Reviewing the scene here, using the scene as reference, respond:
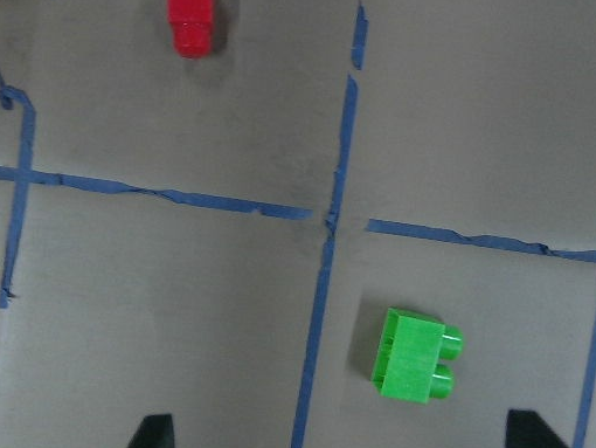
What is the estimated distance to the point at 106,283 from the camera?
1.375ft

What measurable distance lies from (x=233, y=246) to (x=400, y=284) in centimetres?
13.8

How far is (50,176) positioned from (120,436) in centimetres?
21.0

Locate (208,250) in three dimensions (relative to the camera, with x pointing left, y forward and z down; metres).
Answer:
(0.070, 0.425, 0.021)

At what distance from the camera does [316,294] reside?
1.424 ft

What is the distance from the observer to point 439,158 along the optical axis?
438mm

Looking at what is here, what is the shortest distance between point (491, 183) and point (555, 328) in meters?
0.13

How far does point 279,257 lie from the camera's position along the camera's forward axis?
430mm

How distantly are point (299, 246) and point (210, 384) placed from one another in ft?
0.43

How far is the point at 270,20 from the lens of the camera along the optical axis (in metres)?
0.42

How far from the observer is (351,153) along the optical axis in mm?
431

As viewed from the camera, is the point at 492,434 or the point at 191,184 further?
the point at 492,434

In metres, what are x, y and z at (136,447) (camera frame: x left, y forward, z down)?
(0.038, 0.126, 0.052)

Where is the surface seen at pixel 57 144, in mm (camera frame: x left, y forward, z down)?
(181, 411, -60)

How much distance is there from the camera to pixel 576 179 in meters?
0.45

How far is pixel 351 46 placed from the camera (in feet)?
1.40

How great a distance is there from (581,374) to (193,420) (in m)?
0.33

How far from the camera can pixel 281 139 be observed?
426 millimetres

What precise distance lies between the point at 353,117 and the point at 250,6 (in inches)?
4.55

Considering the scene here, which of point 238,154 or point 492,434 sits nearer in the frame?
point 238,154
